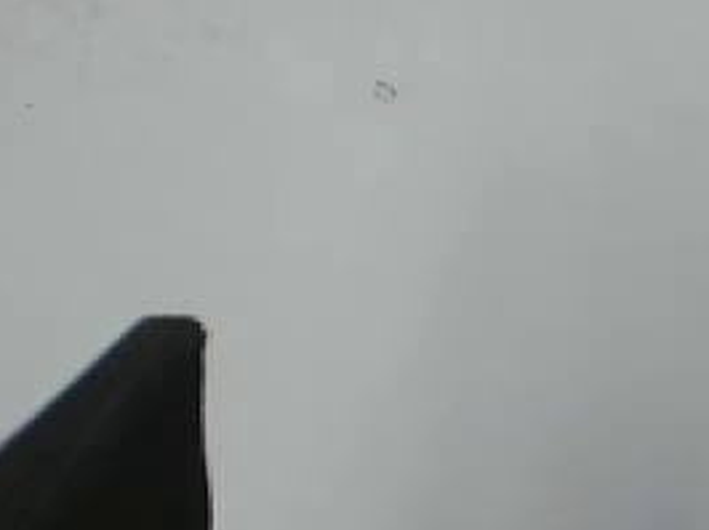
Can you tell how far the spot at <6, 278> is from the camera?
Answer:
378 mm.
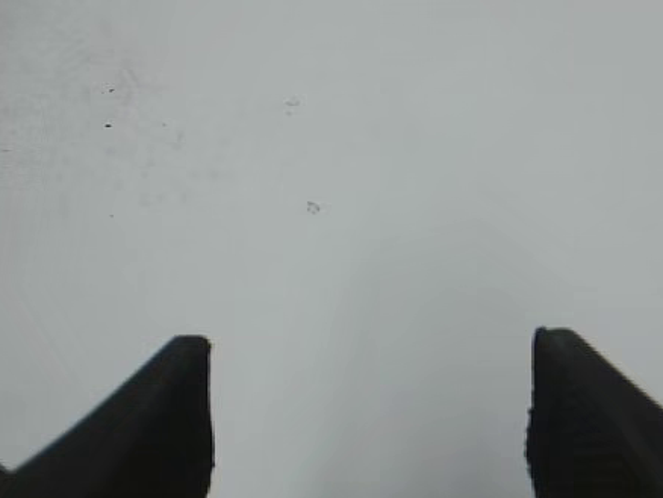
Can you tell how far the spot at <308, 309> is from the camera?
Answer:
377 mm.
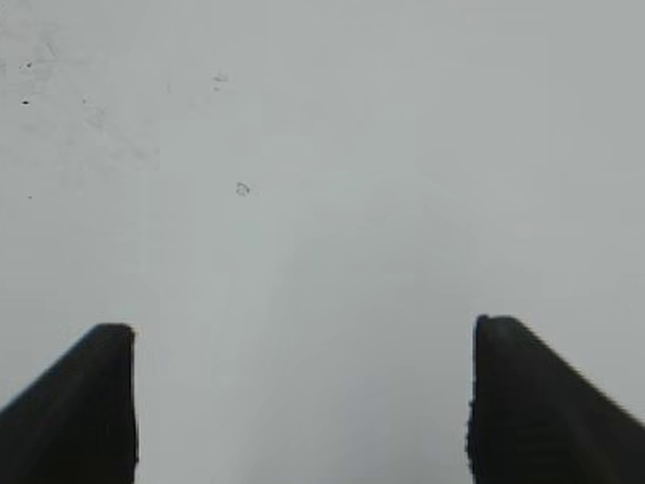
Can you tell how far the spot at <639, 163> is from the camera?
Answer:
448 mm.
